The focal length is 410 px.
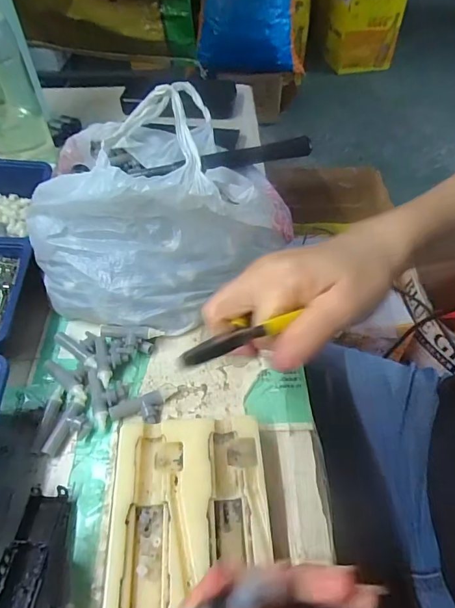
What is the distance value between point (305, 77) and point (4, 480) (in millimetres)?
2184

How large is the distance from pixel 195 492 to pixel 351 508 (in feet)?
0.71

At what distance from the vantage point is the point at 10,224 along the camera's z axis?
0.40 m

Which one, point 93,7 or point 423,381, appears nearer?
point 423,381

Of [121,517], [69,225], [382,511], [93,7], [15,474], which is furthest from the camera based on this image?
[93,7]

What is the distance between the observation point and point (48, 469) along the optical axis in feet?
0.89

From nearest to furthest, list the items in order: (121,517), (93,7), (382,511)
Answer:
(121,517) < (382,511) < (93,7)

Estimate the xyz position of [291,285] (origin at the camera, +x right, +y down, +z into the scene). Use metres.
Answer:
(0.033, -0.010, 0.215)

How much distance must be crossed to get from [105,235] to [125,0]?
0.53 m

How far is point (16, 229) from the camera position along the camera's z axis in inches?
15.43

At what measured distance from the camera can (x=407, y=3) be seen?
2169 mm

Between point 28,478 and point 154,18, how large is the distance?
71.5cm

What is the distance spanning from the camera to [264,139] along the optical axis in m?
1.72

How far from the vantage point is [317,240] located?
2.680 ft

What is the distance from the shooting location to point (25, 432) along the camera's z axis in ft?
0.94

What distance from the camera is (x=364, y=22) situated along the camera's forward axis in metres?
2.09

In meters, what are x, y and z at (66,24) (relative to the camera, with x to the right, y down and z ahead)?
(-0.265, -0.461, 0.667)

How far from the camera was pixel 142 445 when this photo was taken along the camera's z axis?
26.4cm

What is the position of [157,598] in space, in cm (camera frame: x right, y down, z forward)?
(-3.7, 15.5, 22.0)

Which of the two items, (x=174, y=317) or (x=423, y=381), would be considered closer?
(x=174, y=317)

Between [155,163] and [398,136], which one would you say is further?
[398,136]

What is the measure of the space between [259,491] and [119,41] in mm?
748

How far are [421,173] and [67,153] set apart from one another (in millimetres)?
1605
